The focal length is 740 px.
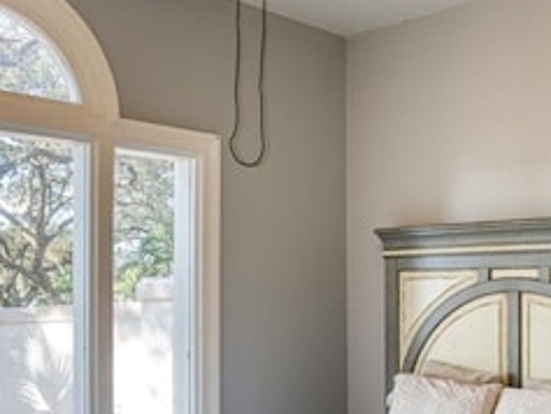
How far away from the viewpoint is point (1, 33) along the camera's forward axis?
329 centimetres

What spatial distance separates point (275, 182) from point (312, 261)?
51 centimetres

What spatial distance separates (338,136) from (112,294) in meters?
1.73

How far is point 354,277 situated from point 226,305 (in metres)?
0.92

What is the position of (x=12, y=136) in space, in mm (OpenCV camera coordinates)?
(-1075, -278, 3324)

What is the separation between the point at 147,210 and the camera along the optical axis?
3.67 m

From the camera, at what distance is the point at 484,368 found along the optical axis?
11.6ft

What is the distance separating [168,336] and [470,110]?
6.37 ft

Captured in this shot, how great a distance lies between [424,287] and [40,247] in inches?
74.5

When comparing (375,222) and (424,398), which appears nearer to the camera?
(424,398)

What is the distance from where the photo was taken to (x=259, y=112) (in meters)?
4.08

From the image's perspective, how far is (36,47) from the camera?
3385 mm

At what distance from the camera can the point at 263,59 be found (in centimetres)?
412

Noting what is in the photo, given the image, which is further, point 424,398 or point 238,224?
point 238,224

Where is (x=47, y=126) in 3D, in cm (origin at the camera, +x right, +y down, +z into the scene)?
(-93, -32, 330)

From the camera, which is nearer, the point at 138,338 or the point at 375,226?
the point at 138,338

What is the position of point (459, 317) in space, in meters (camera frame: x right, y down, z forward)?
(0.96, 0.57, 3.68)

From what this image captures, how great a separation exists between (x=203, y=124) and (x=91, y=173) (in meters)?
0.66

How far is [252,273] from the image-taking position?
3.96 meters

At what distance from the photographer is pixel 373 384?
4198 mm

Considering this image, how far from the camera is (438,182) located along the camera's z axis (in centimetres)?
399
